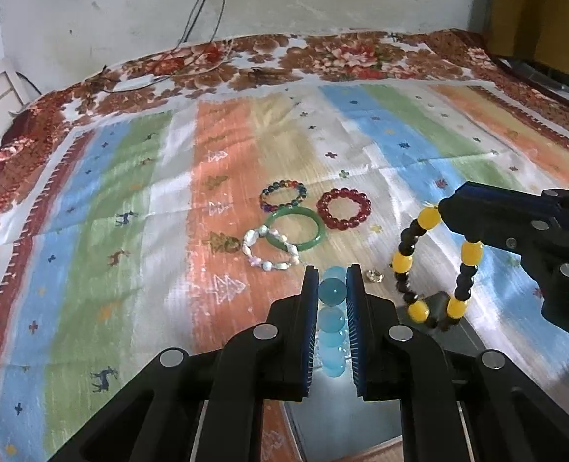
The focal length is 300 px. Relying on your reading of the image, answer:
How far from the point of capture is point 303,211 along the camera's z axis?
39.1 centimetres

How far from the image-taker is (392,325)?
0.08 m

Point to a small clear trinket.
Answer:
(375, 273)

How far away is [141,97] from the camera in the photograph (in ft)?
2.50

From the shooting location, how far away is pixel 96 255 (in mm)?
352

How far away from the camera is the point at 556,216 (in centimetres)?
8.7

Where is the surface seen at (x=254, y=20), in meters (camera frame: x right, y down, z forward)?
(-0.137, -0.741, 0.887)

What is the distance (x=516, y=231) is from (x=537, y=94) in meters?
1.10

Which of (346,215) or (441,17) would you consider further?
(441,17)

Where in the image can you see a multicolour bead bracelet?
(283, 192)

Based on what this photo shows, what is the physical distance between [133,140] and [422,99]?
2.330 ft

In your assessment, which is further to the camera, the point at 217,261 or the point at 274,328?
the point at 217,261

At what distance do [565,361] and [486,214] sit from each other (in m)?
0.25

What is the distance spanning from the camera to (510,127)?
55.7 cm

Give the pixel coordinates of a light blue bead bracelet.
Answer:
[332, 322]

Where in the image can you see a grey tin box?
[346, 433]

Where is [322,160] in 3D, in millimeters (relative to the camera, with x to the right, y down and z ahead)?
(60, -113, 471)

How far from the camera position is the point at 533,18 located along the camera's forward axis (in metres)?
0.62

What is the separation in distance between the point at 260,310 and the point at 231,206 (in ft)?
0.55

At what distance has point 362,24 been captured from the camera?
953 millimetres

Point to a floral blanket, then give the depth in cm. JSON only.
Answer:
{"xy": [355, 55], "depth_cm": 86.4}

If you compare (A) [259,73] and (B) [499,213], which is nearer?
(B) [499,213]

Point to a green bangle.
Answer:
(295, 228)
